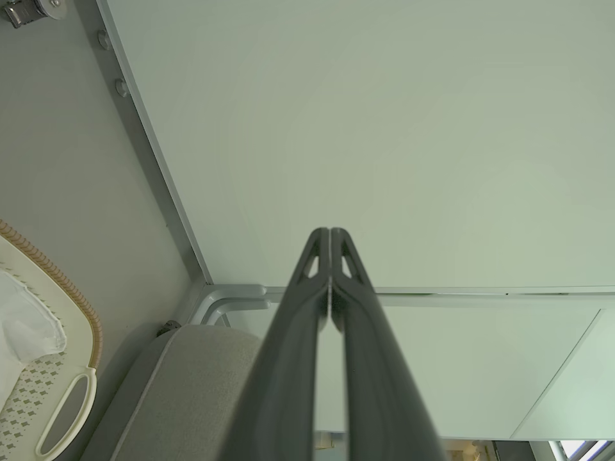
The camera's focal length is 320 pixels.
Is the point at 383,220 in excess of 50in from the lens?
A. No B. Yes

A. No

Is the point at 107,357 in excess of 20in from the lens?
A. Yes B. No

A. Yes

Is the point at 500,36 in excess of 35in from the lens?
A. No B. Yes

A. No

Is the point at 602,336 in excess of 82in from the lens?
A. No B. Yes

A. No

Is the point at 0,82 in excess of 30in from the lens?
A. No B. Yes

A. No

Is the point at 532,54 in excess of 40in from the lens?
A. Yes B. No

B. No

